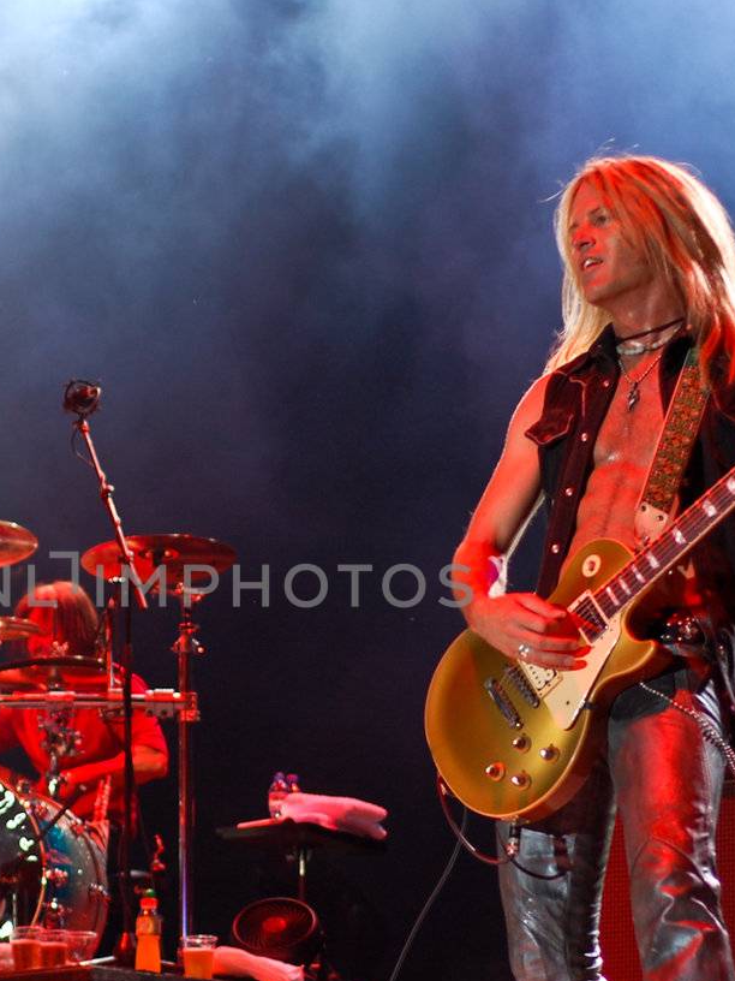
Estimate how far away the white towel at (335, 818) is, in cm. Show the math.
Opposite edges: (271, 799), (383, 823)
Real size ≈ 39.0 cm
Apparent size = √((383 − 271)² + (823 − 799)²) = 115 px
Focal length ≈ 1970 px
Depth = focal length × real size / apparent size = 1970 × 39.0 / 115 = 668.1 cm
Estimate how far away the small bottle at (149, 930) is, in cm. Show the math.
Opposite edges: (148, 889), (148, 972)
Real size ≈ 21.3 cm
Apparent size = 972 − 889 = 83 px
Depth = focal length × real size / apparent size = 1970 × 21.3 / 83 = 505.6 cm
